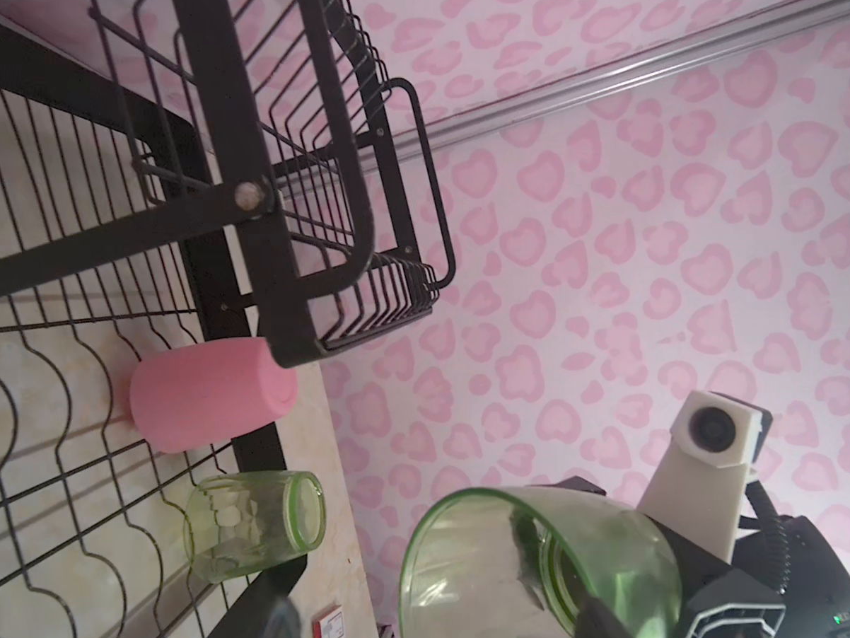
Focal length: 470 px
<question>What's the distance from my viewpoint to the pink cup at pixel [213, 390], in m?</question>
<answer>around 0.349 metres</answer>
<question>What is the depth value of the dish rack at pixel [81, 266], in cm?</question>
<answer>around 16.5 centimetres</answer>
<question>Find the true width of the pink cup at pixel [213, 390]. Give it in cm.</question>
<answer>around 7.3 centimetres</answer>
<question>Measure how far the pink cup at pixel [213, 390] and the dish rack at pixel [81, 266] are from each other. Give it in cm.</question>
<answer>around 19.5 centimetres</answer>
